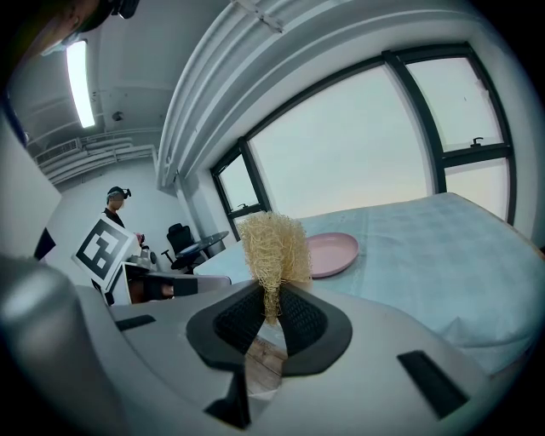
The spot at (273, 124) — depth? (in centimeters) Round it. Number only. 118
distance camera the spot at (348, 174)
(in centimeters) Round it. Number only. 95
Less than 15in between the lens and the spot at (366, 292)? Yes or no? Yes
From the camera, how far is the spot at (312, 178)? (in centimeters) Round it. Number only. 117
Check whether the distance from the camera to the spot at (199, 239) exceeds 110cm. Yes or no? Yes
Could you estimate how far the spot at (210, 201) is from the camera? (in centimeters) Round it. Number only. 203
